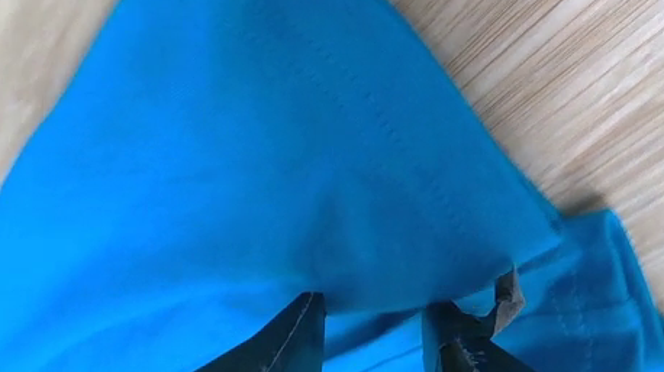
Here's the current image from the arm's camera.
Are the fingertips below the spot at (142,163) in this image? yes
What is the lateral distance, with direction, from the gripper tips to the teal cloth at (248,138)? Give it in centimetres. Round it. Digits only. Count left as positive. 3
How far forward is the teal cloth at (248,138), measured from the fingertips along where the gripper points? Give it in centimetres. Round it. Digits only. 2
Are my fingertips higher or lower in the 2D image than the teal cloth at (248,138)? lower
